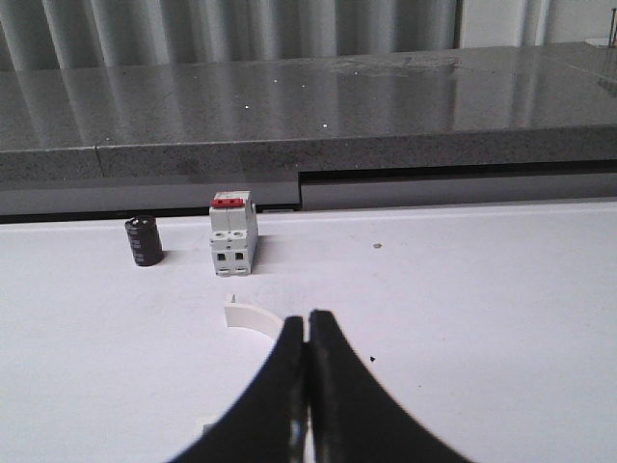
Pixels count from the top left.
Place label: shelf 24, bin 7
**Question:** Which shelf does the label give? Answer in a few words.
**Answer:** Shelf 24

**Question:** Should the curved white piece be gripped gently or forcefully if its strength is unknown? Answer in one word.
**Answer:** Gently

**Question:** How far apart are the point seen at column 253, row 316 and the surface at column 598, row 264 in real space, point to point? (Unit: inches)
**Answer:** 13.0 in

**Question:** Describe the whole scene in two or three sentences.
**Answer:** A white work surface holds a small black cylinder, a white box with a red top, and a curved white piece. Black gripper fingers reach in from the bottom edge, partly covering a pale object. Behind the surface is a dark, shiny raised slab or counter.

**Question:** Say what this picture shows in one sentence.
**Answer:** A black gripper points across a white surface toward a few small objects, with a dark slab behind them.

